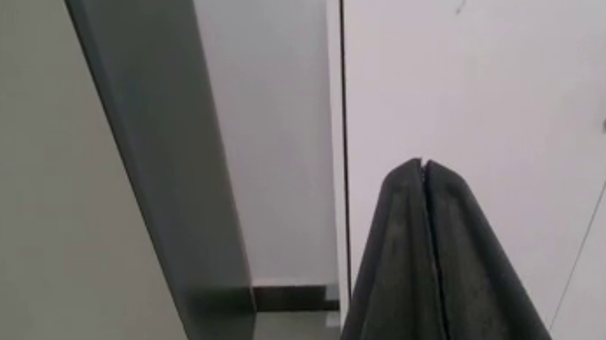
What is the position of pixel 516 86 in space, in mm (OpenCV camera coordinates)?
(165, -65, 428)

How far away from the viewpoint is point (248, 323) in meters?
0.954

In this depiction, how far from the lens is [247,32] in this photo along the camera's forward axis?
27.58 inches

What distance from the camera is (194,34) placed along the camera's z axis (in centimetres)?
68.8

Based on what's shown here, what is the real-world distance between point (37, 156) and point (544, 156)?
0.424 m

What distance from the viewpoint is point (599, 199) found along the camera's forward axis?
0.497m

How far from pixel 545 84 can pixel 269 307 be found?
0.714m

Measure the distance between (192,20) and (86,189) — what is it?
0.256 meters

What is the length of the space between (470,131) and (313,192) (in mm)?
417

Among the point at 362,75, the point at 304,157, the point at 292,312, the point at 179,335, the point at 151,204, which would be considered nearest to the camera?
the point at 362,75

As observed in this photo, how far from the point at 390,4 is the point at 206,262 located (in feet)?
1.421

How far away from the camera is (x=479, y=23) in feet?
1.309

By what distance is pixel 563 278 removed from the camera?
565 millimetres

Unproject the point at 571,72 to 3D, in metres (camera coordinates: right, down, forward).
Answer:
(0.206, -0.075, 0.417)

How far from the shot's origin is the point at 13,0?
41.6cm

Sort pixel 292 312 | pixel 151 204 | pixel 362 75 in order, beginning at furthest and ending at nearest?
pixel 292 312
pixel 151 204
pixel 362 75

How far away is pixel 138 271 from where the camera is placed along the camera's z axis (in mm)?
585

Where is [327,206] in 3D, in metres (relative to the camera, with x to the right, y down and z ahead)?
(0.039, 0.057, 0.866)

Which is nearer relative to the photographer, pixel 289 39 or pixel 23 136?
pixel 23 136

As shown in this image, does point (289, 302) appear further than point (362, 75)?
Yes

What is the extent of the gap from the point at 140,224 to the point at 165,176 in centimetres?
5.5

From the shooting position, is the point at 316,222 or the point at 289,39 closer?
the point at 289,39

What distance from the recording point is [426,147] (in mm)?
469
